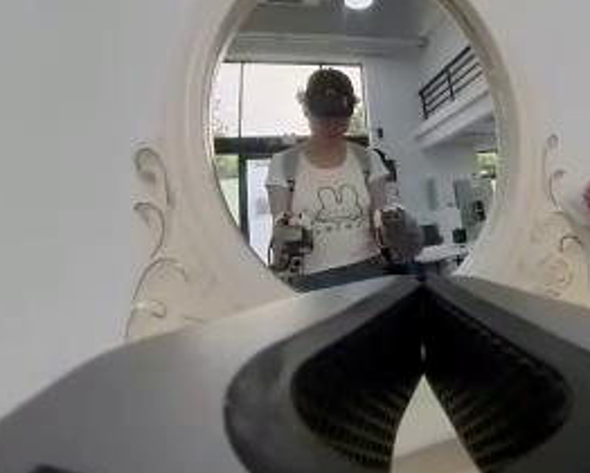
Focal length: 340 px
What is the depth value of the surface at 179,149?
Close to 42.0 centimeters.
What's the 3D distance the surface at 543,208 to the surface at 489,79?
Approximately 24.6 centimeters.
Quick one: the surface at 257,298 nearer the lens than the surface at 465,282?
nope
Which is nearer in depth, the surface at 332,314 or the surface at 543,208?
Should be the surface at 332,314.
depth from camera for the surface at 498,239
Close to 45.1 centimeters.
What's the depth to the surface at 489,79?
Somewhere near 47.6 centimeters.
